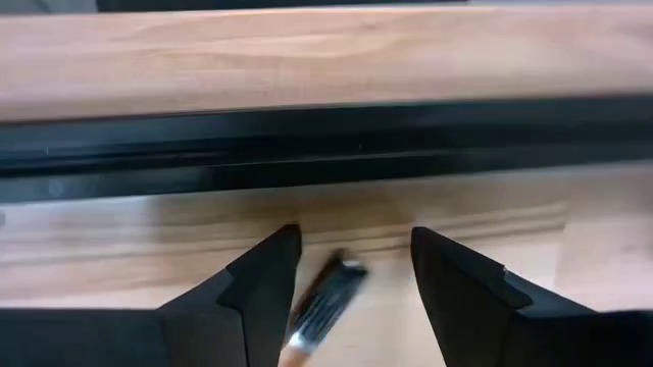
far object the loose dark battery @ (325,305) vs the black rail @ (305,143): the loose dark battery
